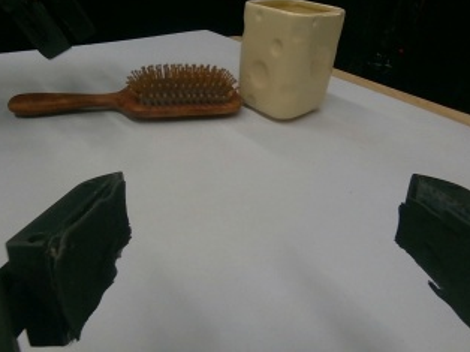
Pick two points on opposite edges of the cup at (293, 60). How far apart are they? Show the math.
Actual span ≈ 10.0 cm
Edges: (242, 50), (333, 68)
Apparent span = √((333 − 242)² + (68 − 50)²) = 93 px
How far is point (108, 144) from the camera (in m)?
0.300
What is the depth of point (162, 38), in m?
0.610
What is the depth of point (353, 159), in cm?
30.6
